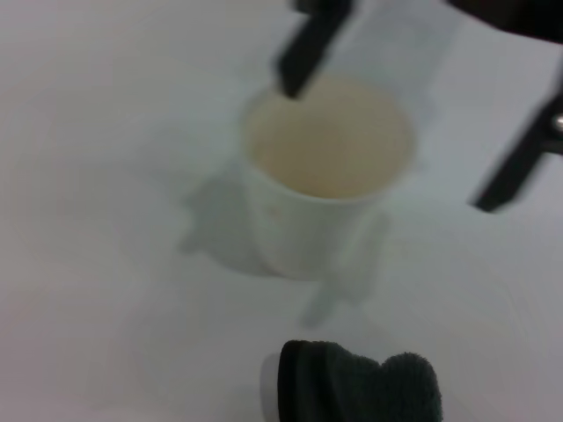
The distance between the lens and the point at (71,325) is ten inches.
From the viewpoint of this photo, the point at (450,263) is eleven inches away.
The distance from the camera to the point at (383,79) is fourteen inches.
